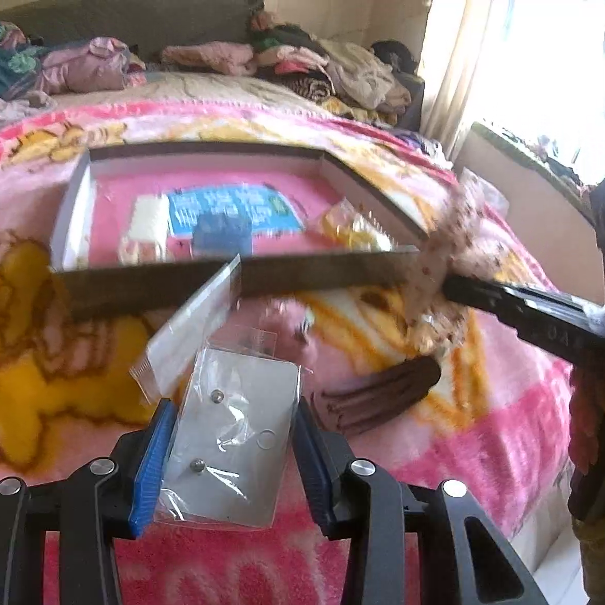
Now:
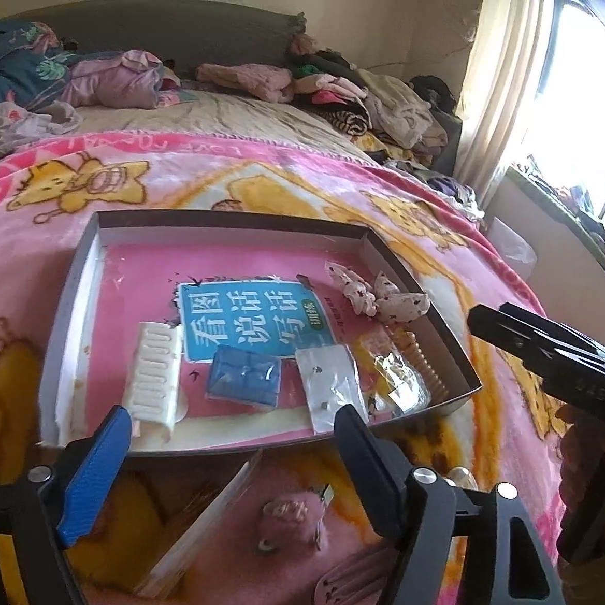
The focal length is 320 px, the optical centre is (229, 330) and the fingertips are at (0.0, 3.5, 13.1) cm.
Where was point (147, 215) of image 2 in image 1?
[132, 148]
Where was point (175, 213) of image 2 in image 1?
[156, 145]
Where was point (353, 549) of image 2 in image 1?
[343, 374]
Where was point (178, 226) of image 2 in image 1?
[160, 156]
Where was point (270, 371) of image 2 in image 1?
[243, 225]
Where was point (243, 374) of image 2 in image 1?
[221, 227]
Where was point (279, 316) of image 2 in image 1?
[250, 208]
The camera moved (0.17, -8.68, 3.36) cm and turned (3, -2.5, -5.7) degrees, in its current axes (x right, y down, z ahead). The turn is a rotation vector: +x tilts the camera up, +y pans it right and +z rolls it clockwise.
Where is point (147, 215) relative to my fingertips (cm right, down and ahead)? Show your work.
In image 1: (132, 148)
Lens distortion: too large to triangulate
Estimated depth ≈ 28.4 cm
Right of the camera ≈ -7.8 cm
Down from the camera ≈ -11.0 cm
From the fingertips = (right, down, depth) - fingertips = (-7.8, -11.0, 28.4) - (0.0, 3.5, 13.1) = (-7.8, -14.5, 15.3) cm
If I closed now, would that point be between the fingertips? no
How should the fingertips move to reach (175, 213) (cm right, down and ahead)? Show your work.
In image 1: (156, 145)
Lens distortion: too large to triangulate
Estimated depth ≈ 28.9 cm
Right of the camera ≈ -5.2 cm
Down from the camera ≈ -11.2 cm
From the fingertips = (right, down, depth) - fingertips = (-5.2, -11.2, 28.9) - (0.0, 3.5, 13.1) = (-5.2, -14.7, 15.8) cm
If I closed now, would that point be between the fingertips? no
